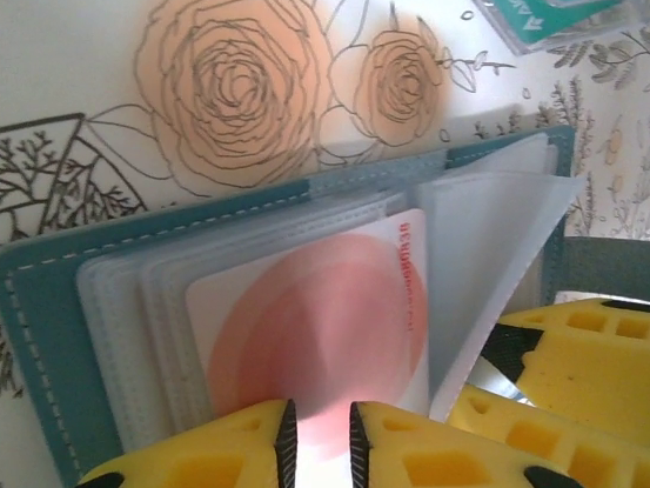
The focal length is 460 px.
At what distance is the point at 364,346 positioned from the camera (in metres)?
0.099

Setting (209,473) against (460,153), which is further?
(460,153)

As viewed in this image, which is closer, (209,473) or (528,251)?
(209,473)

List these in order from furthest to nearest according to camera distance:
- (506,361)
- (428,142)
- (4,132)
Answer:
(506,361)
(428,142)
(4,132)

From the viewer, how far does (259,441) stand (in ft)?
0.232

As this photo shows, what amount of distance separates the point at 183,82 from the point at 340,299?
0.050m

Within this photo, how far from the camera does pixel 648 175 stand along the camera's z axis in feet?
0.690

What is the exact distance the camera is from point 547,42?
0.139m

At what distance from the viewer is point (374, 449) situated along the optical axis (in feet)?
0.223

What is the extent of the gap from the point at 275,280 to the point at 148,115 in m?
0.036

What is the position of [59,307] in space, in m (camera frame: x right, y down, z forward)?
(-0.041, 0.010, 0.070)

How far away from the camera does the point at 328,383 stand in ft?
0.315

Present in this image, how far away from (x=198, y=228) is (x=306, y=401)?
42 mm

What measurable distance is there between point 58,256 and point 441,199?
8.1 cm

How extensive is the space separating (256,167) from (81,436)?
58mm

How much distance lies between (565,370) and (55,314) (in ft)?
0.451

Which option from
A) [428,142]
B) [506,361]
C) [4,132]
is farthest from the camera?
[506,361]

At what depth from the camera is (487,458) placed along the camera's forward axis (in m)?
0.065

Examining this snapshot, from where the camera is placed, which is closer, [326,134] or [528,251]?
[326,134]

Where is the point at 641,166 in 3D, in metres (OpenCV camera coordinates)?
(0.139, -0.034, 0.203)

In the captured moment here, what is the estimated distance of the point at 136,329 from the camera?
7.3 cm

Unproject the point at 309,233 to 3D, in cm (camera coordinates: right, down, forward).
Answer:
(-0.3, -0.2, 8.6)

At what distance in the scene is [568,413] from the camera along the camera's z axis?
143 millimetres
